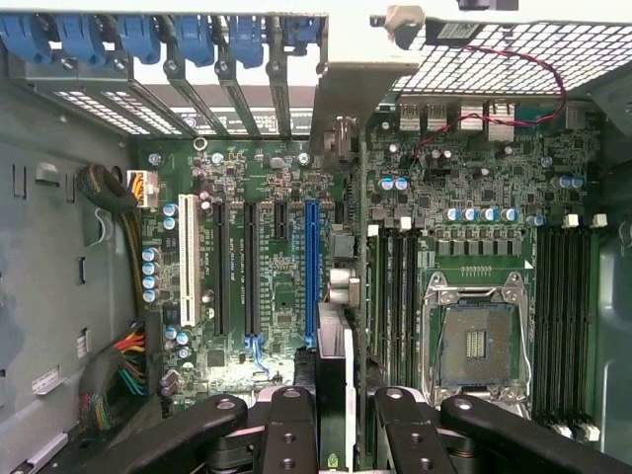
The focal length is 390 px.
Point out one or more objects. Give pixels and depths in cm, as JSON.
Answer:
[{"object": "green motherboard", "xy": [276, 295], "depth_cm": 26.8}, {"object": "bare CPU socket", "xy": [474, 340], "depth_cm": 27.4}, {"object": "gpu", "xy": [335, 364], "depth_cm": 11.6}]

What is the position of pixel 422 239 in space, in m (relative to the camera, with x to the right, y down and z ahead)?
(0.074, -0.001, 0.270)

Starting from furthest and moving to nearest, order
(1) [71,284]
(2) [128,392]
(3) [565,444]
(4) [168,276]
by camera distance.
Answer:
(4) [168,276], (2) [128,392], (1) [71,284], (3) [565,444]

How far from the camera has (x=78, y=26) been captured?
136 millimetres

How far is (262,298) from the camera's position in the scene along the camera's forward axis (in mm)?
267

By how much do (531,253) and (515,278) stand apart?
0.070 ft

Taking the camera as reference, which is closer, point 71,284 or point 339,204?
point 71,284

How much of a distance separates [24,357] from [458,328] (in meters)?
0.250

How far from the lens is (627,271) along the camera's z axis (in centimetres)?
25.6

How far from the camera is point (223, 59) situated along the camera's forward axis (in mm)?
152

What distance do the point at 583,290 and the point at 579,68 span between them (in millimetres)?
157

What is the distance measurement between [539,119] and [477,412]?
0.703ft

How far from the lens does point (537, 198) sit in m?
0.273

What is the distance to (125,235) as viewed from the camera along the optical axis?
0.255m

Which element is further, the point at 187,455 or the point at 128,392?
the point at 128,392

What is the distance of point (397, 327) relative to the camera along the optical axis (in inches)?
10.64

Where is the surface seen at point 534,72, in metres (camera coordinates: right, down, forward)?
(0.112, -0.086, 0.196)

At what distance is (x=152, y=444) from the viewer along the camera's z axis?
0.081m
